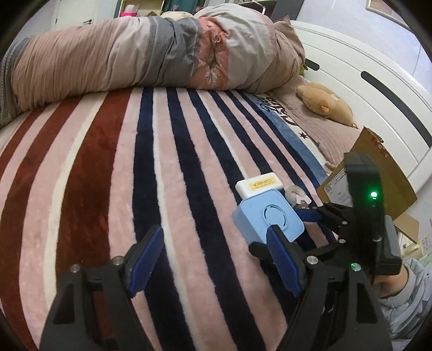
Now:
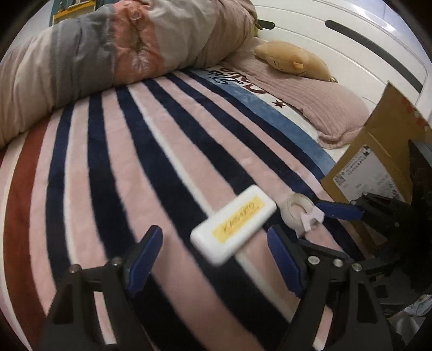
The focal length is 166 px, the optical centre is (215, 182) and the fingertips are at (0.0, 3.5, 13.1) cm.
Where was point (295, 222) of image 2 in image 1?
[292, 199]
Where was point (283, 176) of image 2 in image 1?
[291, 177]
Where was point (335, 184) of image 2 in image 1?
[325, 191]
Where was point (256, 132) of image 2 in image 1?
[282, 149]
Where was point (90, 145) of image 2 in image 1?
[173, 121]
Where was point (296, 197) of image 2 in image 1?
[295, 187]
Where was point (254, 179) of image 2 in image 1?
[273, 171]
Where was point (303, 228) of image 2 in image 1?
[296, 202]
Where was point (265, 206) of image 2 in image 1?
[276, 182]
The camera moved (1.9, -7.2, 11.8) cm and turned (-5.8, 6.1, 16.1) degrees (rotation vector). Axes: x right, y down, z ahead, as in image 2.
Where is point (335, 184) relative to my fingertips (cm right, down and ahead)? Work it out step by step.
In image 1: (325, 191)
Lens distortion: noticeable, but triangulation still works here
Without the rotation = (325, 191) rotated by (5.8, -6.1, -16.1) degrees = (298, 147)
Shift in x = 298 − 335 = -37 px
Pixels from centre = 298 − 215 = 83 px
Depth = (focal length × move right − pixels from centre × move ahead) / shift = (166 × 1.9 − 83 × 11.8) / (-37) = (315.4 − 979.4) / (-37) = -664 / (-37) = 17.9 cm
Right of the camera ≈ 16.0 cm
Down from the camera ≈ 0.1 cm
Offset = (right, down, depth) − fingertips = (16.0, 0.1, 17.9) − (0.0, 3.5, 13.1) = (16.0, -3.4, 4.8) cm
Between the fingers? no
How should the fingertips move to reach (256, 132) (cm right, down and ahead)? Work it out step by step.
In image 1: (282, 149)
Lens distortion: too large to triangulate
Depth ≈ 25.0 cm
Right of the camera ≈ 6.6 cm
Down from the camera ≈ -8.0 cm
Offset = (right, down, depth) − fingertips = (6.6, -8.0, 25.0) − (0.0, 3.5, 13.1) = (6.6, -11.5, 11.9) cm
Between the fingers? no
